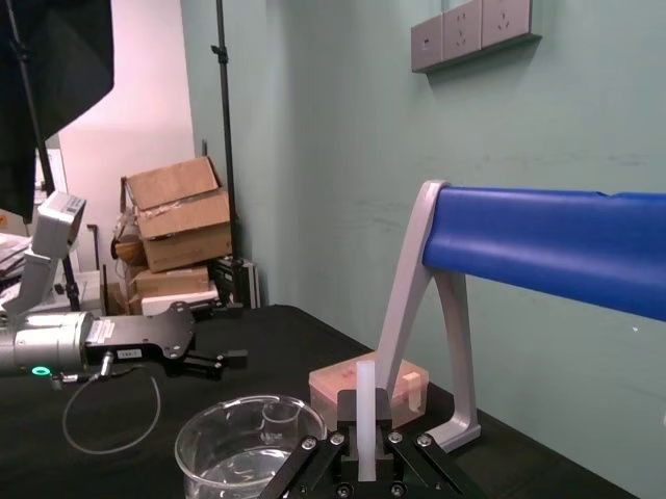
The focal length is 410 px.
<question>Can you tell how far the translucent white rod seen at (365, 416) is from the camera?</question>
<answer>15.1 centimetres.</answer>
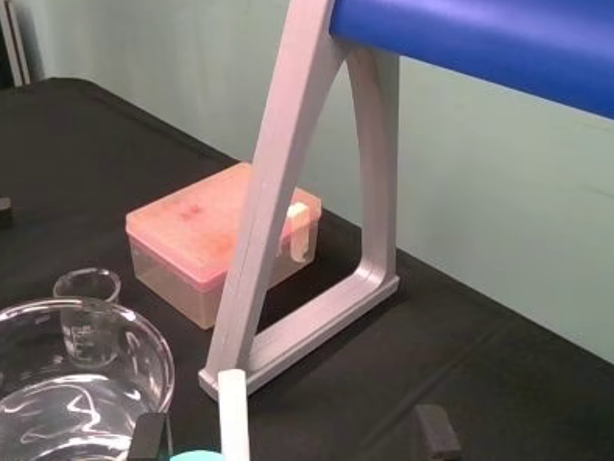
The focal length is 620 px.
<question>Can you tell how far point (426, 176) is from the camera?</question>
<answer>78.7 centimetres.</answer>
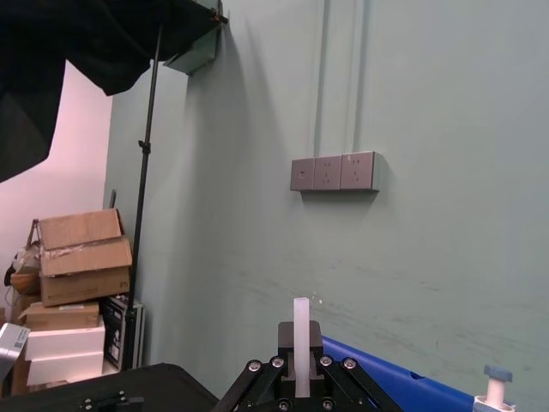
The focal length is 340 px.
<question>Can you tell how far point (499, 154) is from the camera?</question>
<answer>60.4 centimetres.</answer>
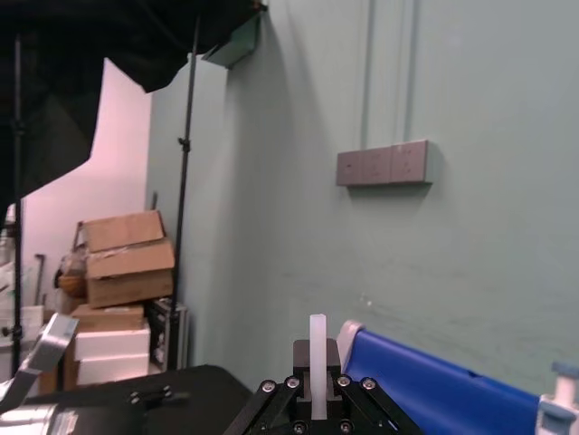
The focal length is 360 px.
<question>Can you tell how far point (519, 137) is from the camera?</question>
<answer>62.5 centimetres.</answer>
